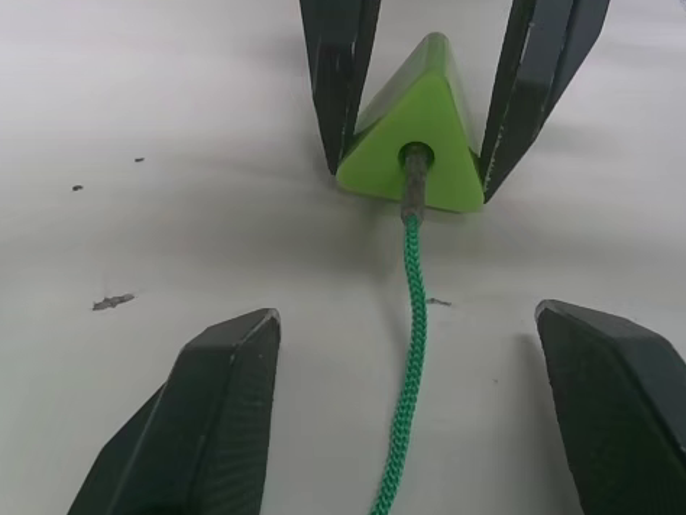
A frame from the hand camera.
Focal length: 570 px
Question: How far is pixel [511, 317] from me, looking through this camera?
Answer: Estimated at 10.9 centimeters.

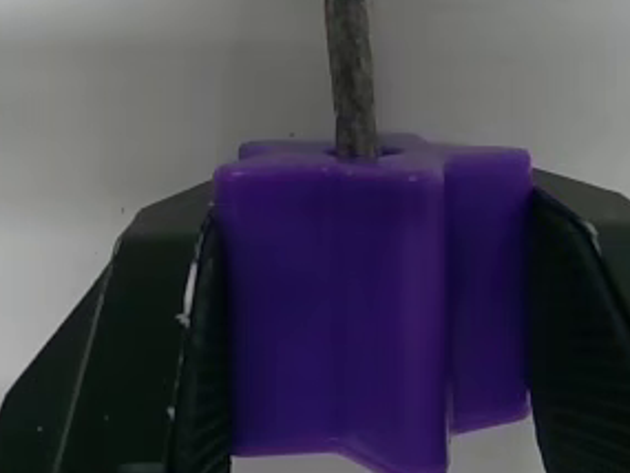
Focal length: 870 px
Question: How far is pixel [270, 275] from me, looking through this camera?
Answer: Estimated at 8.2 centimeters.

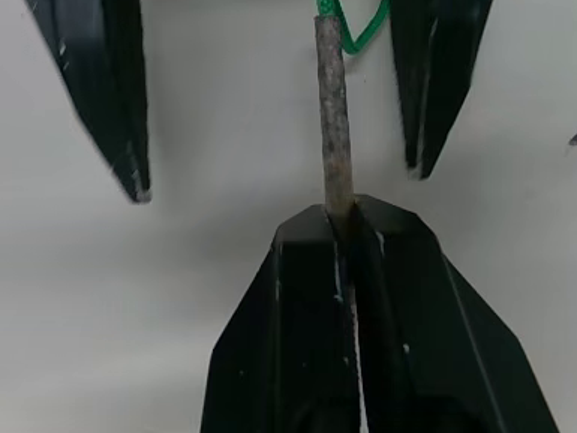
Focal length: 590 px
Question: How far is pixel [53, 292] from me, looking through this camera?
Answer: Estimated at 13.0 centimeters.

